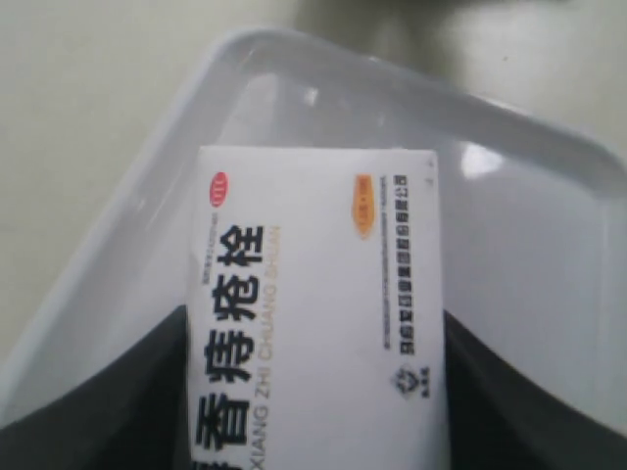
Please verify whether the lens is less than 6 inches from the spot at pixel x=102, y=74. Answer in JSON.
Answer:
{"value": false}
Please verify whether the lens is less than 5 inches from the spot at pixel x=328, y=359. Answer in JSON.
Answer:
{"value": true}
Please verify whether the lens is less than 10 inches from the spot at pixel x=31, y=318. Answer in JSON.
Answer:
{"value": true}
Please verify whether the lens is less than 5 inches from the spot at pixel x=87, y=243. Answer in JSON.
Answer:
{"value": false}
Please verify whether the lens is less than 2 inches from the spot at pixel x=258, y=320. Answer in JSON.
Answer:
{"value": false}
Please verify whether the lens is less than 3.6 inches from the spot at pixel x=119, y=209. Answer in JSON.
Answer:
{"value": false}
